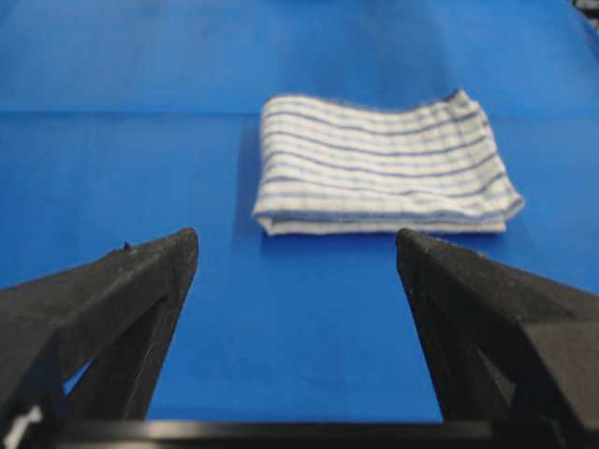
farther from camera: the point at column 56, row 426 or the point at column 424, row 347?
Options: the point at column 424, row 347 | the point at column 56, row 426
the point at column 424, row 347
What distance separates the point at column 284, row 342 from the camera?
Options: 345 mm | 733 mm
345 mm
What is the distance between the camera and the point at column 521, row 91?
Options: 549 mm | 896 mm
549 mm
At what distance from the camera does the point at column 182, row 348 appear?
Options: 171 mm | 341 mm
341 mm
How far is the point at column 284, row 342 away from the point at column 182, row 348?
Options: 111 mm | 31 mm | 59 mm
59 mm
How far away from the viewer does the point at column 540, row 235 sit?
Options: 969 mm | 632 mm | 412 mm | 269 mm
412 mm
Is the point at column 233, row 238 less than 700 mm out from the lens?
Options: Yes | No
Yes
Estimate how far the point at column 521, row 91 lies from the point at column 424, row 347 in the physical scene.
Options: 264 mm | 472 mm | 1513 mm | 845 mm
472 mm
